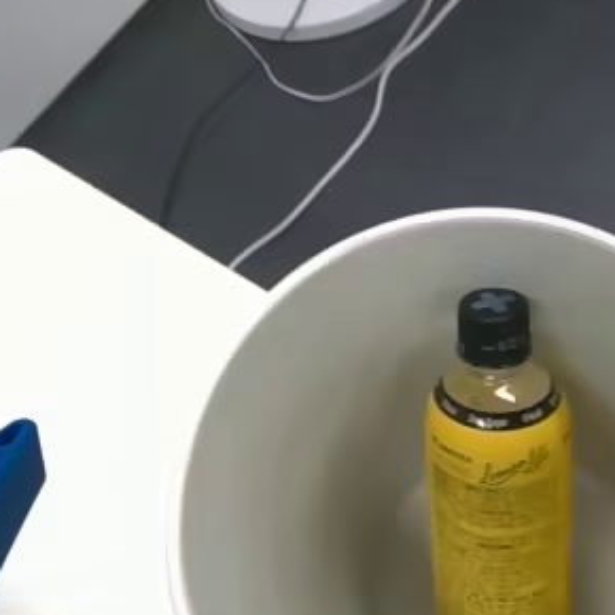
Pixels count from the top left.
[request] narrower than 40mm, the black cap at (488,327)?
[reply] Yes.
